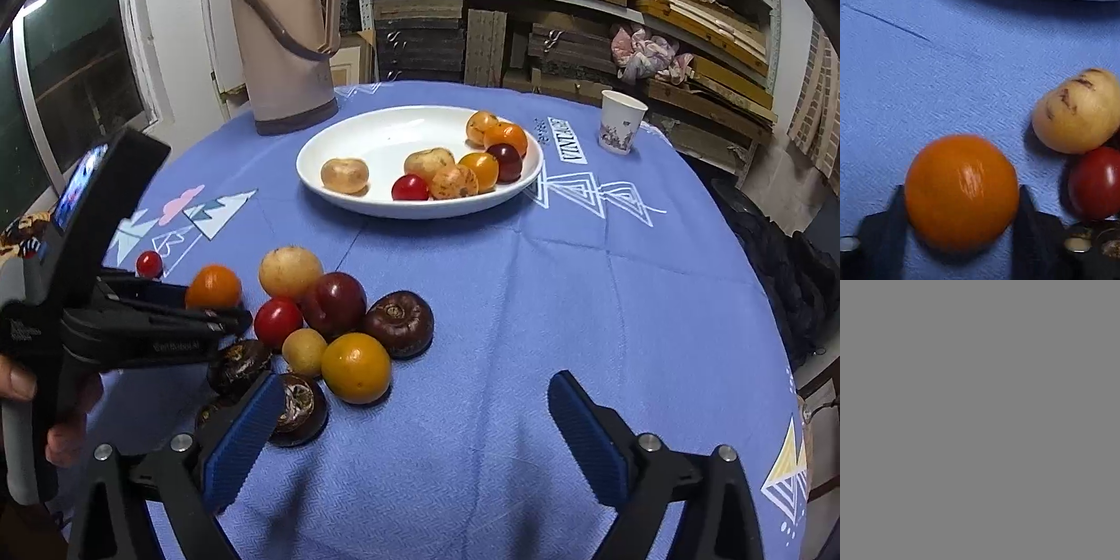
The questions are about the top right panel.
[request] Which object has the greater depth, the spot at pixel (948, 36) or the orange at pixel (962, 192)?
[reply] The spot at pixel (948, 36)
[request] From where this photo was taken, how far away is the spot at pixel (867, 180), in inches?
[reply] 5.1 inches
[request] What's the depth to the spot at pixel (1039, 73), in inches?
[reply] 6.0 inches
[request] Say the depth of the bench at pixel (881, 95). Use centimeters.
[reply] 14.4 centimeters
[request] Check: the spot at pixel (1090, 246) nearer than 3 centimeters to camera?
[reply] No
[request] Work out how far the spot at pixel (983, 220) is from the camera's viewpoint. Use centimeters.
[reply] 9.7 centimeters
